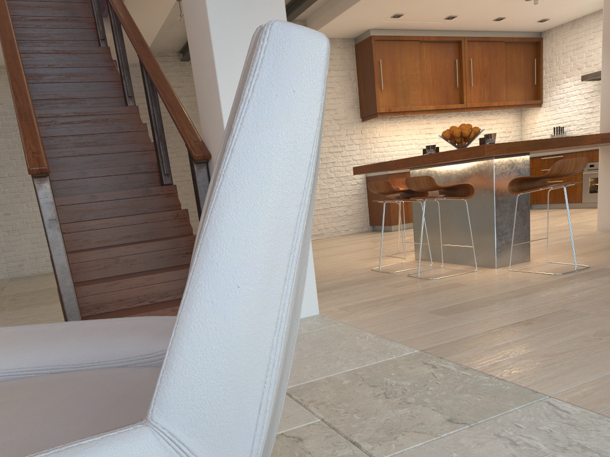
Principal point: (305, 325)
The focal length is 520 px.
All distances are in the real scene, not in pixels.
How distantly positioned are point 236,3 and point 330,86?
206 inches

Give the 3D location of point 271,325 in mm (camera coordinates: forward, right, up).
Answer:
(693, -44, -1)

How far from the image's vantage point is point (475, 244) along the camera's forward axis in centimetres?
422

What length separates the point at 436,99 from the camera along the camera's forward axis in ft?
26.1

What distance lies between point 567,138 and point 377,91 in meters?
4.32

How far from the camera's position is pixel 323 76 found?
0.69 m

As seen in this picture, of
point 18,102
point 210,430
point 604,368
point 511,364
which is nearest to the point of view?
point 210,430

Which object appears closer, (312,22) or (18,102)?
(18,102)

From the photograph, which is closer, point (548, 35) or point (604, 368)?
point (604, 368)

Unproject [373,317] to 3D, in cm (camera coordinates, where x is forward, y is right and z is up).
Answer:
(305, 40, 5)

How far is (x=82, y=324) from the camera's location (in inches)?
51.8

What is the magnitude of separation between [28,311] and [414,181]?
138 inches

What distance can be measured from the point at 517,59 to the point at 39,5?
276 inches

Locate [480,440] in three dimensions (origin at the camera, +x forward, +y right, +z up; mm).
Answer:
(1533, 518, -339)

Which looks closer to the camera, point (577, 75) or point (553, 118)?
point (577, 75)

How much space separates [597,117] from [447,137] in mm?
5263

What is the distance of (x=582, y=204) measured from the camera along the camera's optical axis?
794 cm

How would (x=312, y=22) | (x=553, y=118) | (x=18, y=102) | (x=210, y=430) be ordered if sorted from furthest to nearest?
1. (x=553, y=118)
2. (x=312, y=22)
3. (x=18, y=102)
4. (x=210, y=430)

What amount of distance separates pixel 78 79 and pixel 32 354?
15.3ft

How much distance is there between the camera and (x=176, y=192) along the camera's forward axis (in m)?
3.91

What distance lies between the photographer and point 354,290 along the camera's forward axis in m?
3.87

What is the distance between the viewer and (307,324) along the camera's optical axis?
3.06 metres

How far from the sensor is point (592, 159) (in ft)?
24.9
